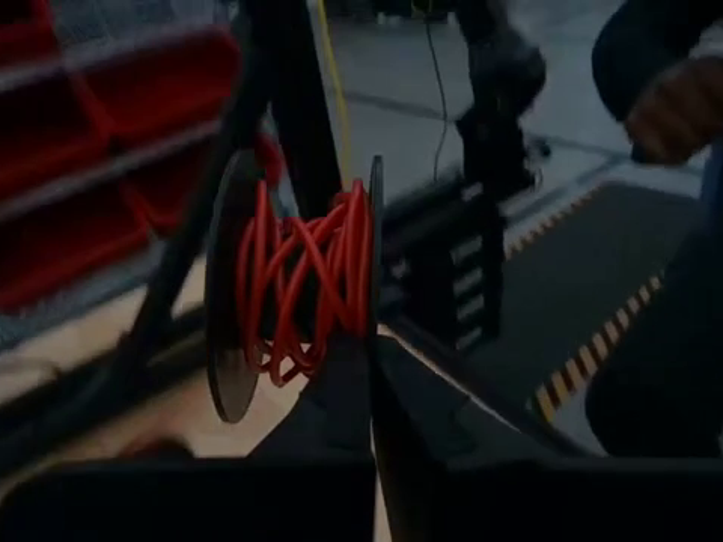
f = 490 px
Estimate the true distance between the spot at (517, 307) and the spot at (217, 110). -> 1.194 metres
So how far away from us is the spot at (255, 86) in this picture? -> 0.359 metres
I want to know how far the spot at (217, 110) is from the camera. -> 1.655 metres
Need depth of the spot at (152, 234) from the camera. -> 1.733 metres
Which of the spot at (517, 307) and the spot at (106, 371) is at the greater distance from the camera? -> the spot at (517, 307)
The spot at (347, 435) vs the spot at (265, 273), which is nearer the lens? -> the spot at (347, 435)
distance from the spot at (265, 273) to the spot at (152, 234)? -> 1.783 metres
